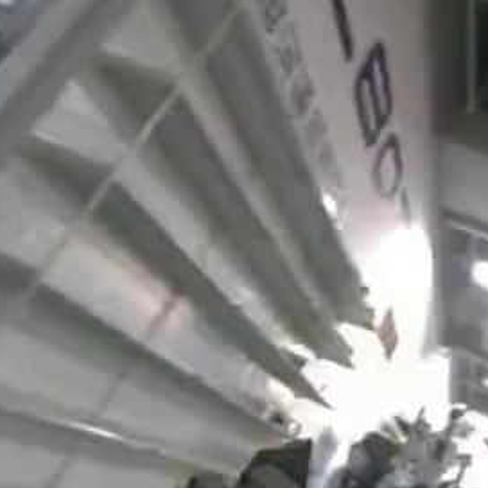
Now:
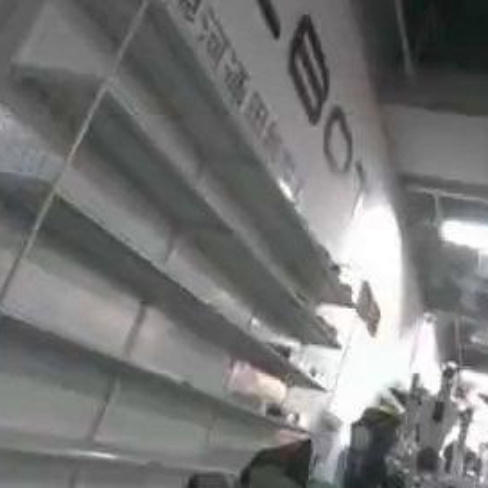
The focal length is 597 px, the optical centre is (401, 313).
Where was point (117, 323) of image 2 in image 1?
[145, 308]
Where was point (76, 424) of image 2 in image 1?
[86, 398]
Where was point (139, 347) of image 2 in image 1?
[161, 333]
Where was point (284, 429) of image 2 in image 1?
[284, 438]
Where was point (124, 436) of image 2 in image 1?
[129, 417]
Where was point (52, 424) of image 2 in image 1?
[64, 394]
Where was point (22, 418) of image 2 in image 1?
[37, 383]
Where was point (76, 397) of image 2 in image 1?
[92, 371]
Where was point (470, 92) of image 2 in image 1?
out of view
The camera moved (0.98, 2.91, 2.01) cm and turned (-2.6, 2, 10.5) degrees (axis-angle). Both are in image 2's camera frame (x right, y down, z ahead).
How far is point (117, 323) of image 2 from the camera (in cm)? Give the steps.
Same point in image 1: (145, 308)
Lens distortion: small
Without the rotation = (145, 308) rotated by (2.6, -2, -10.5) degrees = (121, 330)
Parallax in y = 330 - 323 = 7 px, too small to triangulate
Depth ≈ 237.3 cm
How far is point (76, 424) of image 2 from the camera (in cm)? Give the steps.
Same point in image 1: (86, 398)
Lens distortion: small
Without the rotation = (86, 398) rotated by (2.6, -2, -10.5) degrees = (80, 430)
Parallax in y = 430 - 424 = 6 px, too small to triangulate
Depth ≈ 221.3 cm
